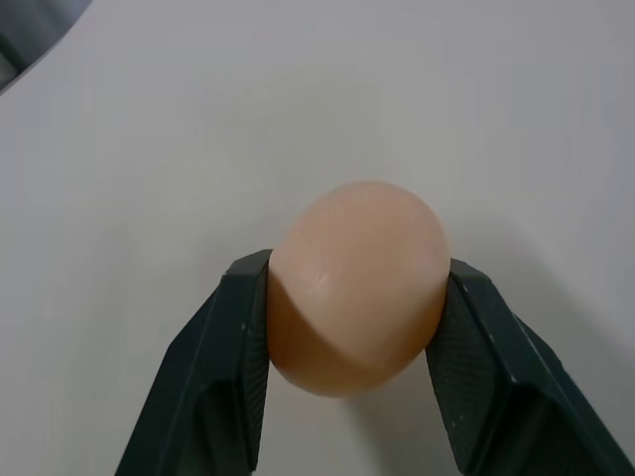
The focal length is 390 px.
Question: From this vantage point, how far off is the point at column 284, row 364? Roughly is fine.
Answer: 8 centimetres

Question: The point at column 255, row 451 from the point at column 365, row 239, distance? Roughly is fine.
Answer: 4 centimetres

Question: Checking: how far is the egg from my camera right now? Roughly is fine.
Answer: 7 centimetres

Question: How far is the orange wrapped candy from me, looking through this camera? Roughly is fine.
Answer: There isn't an orange wrapped candy in this view.

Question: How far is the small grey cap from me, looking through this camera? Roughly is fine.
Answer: I can't see the small grey cap here.

